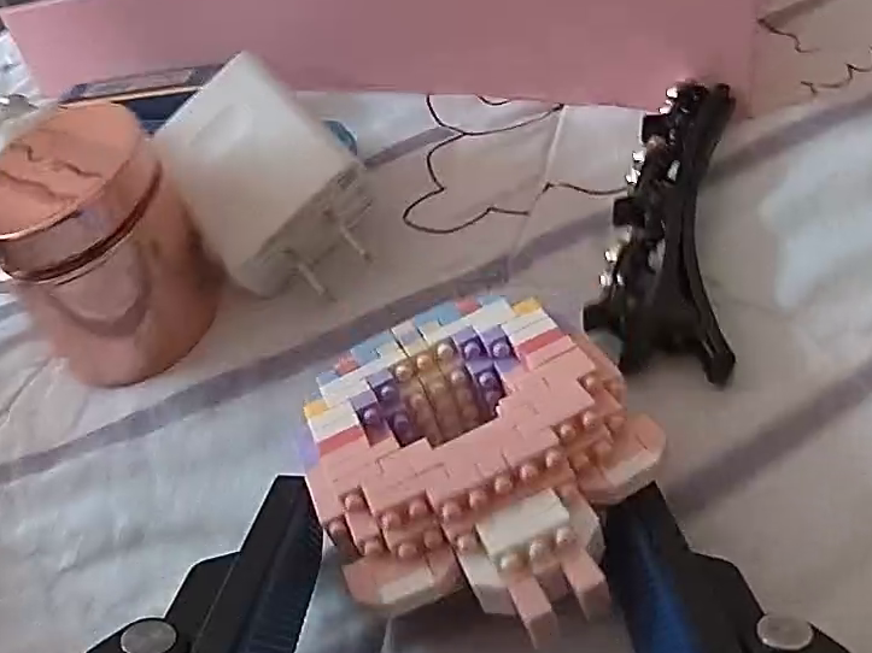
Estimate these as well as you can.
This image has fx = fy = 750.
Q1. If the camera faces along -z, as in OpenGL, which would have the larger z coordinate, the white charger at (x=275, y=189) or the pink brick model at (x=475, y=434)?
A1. The pink brick model

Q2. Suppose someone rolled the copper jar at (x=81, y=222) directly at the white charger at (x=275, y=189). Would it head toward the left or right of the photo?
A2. Right

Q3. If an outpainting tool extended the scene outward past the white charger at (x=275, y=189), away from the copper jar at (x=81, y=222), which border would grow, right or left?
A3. Right

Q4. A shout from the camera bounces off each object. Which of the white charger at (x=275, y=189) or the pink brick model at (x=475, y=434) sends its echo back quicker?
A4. The pink brick model

